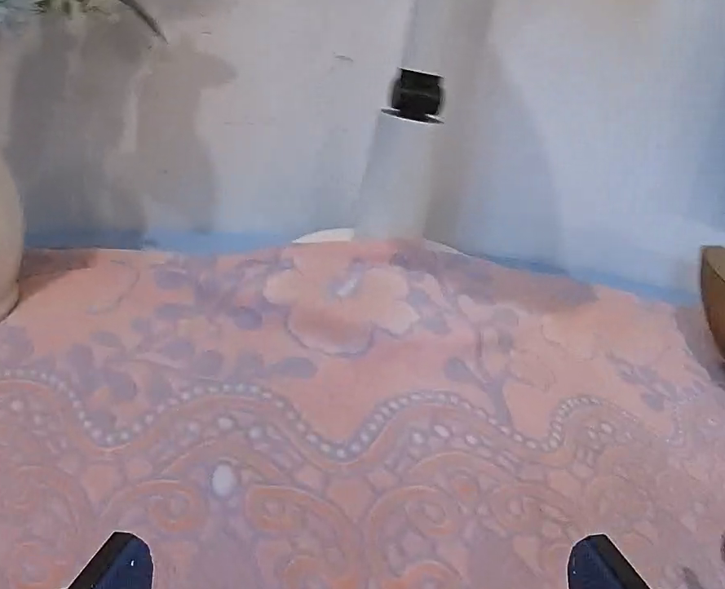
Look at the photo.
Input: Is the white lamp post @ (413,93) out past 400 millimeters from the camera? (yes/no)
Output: No.
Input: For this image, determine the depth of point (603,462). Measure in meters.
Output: 0.218 meters.
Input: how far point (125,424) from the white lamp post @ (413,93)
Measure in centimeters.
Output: 25.5 centimeters.
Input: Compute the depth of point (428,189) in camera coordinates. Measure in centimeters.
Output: 33.6 centimeters.
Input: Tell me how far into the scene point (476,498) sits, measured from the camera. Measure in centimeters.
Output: 18.7 centimeters.
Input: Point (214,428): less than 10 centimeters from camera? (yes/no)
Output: No.
